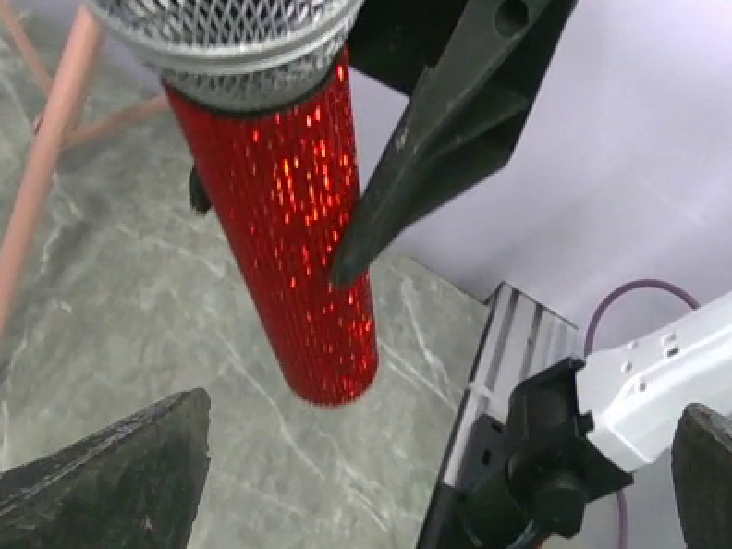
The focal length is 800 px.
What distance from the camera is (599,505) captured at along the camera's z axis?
0.64 m

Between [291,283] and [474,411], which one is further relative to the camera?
[474,411]

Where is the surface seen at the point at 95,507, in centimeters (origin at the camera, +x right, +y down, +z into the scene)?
(-3.5, 3.1, 10.9)

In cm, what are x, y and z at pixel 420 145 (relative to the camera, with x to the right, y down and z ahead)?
(1.5, -3.3, 20.7)

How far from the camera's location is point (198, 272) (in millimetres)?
623

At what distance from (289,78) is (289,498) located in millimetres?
407

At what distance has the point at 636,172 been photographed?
0.69 metres

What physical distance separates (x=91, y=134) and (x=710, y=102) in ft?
1.65

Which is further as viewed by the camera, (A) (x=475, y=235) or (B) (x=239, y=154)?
(A) (x=475, y=235)

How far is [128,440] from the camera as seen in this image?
12.1 cm

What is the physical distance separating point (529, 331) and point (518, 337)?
0.81 inches

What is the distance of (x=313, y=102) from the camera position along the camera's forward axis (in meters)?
0.17

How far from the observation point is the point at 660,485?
0.70 m

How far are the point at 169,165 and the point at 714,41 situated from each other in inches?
17.90

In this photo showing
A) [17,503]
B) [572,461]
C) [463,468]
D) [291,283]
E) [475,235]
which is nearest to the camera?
[17,503]

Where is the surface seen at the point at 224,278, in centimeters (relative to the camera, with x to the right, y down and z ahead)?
(-10.6, 0.4, 63.3)

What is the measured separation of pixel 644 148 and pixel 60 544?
2.160ft

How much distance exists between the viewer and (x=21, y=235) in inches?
18.16

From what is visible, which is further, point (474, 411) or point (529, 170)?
point (529, 170)

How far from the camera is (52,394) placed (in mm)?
499

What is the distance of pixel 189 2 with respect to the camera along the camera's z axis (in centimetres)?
14.0

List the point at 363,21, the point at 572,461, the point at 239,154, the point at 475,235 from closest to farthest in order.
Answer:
the point at 239,154 → the point at 363,21 → the point at 572,461 → the point at 475,235
